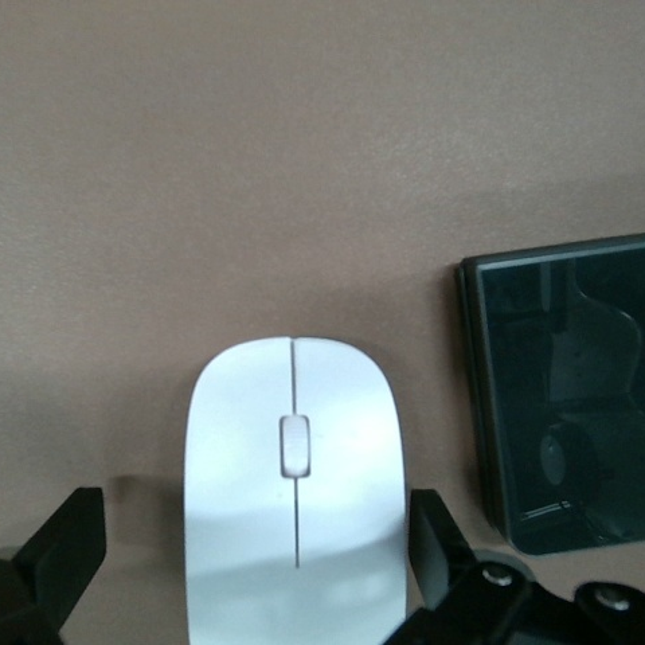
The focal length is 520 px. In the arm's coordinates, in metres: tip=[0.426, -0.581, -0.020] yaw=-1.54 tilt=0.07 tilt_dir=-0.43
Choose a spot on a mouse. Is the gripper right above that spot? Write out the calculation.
Mouse: pixel (293, 484)
Spot straight below the gripper: (257, 525)
Offset right in the image ~ 0.011 m
Offset up in the image ~ 0.024 m
Image right, in the arm's axes = (cos(yaw), sin(yaw)) = (cos(-1.54), sin(-1.54)) = (0.031, -1.000)
Image up, in the arm's axes = (-sin(yaw), cos(yaw)) = (1.000, 0.031)
Move = offset right * image right + offset up * image up = 0.011 * (0.031, -1.000) + 0.024 * (1.000, 0.031) = (0.024, -0.010) m
Target = tip + move = (0.426, -0.581) + (0.024, -0.010) = (0.450, -0.591) m
Length of the move = sqrt(0.024**2 + (-0.010)**2) = 0.026 m
Lined up (within 0.02 m)? 0.026 >= 0.02, so no
